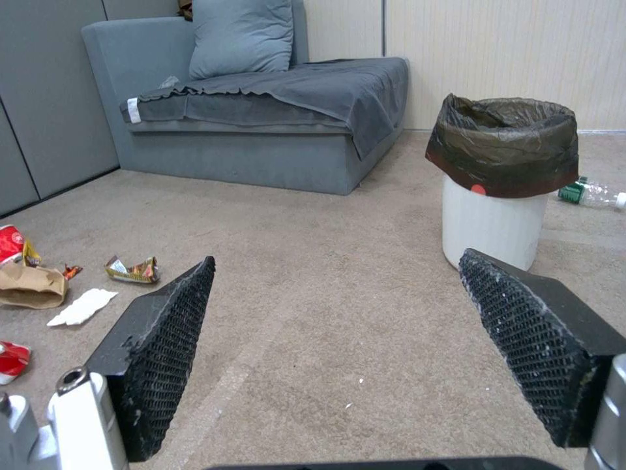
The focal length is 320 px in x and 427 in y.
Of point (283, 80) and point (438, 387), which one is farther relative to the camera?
point (283, 80)

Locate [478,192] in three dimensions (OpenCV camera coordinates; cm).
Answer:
(34.1, -7.2, 65.1)

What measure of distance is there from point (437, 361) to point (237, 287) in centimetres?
46.8

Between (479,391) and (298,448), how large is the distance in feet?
0.972

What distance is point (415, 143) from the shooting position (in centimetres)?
154.2

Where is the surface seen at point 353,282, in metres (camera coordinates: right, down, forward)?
(0.099, 0.078, 0.767)

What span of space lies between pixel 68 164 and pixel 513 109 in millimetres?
1820

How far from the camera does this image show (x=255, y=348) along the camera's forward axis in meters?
0.631

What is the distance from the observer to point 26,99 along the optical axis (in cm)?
135.3

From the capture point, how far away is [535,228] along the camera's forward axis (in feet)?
2.173

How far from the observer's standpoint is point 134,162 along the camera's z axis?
169.6cm

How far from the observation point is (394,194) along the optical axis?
3.680 ft

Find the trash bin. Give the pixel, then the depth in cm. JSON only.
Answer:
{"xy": [501, 179], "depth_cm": 61.5}

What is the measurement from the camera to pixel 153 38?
1.736 metres

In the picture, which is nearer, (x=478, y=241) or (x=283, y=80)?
(x=478, y=241)

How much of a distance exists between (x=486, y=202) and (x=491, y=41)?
1.094 metres

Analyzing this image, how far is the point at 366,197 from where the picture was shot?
3.694 feet
